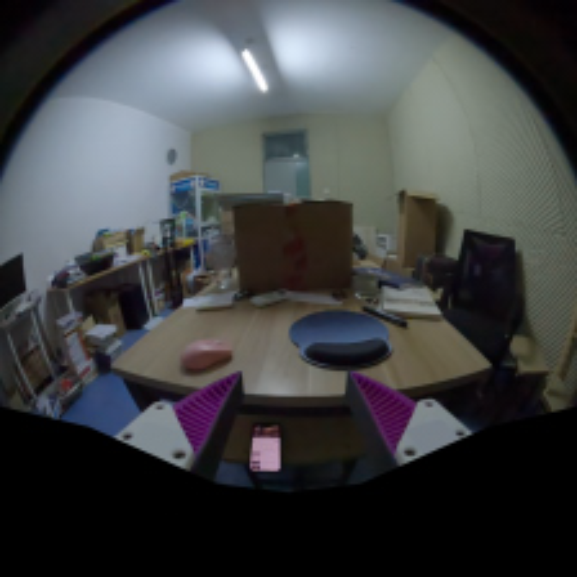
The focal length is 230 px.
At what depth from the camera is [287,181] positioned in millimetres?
3826

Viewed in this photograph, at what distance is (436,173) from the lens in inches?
76.62

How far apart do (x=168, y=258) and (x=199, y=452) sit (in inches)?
117.83

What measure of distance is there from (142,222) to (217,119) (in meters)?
2.500

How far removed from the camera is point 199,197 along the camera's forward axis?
3256 millimetres

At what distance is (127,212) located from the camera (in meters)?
2.364

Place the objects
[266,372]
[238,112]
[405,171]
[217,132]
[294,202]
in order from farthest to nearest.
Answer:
[217,132] > [238,112] > [405,171] > [294,202] > [266,372]

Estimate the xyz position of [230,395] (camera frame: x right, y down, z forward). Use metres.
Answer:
(-0.035, 0.065, 0.122)

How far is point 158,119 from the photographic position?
249.7 cm

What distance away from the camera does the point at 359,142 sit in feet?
11.278

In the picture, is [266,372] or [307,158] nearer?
[266,372]

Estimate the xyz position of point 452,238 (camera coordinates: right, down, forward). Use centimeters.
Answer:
(168.4, -51.2, 183.0)

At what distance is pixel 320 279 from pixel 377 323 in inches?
13.21

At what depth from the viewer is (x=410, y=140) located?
94.75 inches

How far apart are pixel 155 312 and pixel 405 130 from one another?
14.586ft

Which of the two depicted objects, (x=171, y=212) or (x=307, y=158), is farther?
(x=307, y=158)

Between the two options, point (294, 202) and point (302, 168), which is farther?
point (302, 168)

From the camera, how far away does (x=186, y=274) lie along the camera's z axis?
10.246 feet

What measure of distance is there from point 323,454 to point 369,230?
3683 mm

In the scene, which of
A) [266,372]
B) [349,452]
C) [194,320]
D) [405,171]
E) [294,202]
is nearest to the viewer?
[266,372]

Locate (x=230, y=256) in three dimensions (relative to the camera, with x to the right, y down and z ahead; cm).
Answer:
(-23.3, -12.6, 87.4)

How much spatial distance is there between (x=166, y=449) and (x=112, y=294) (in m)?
2.469

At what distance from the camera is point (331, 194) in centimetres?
379.6
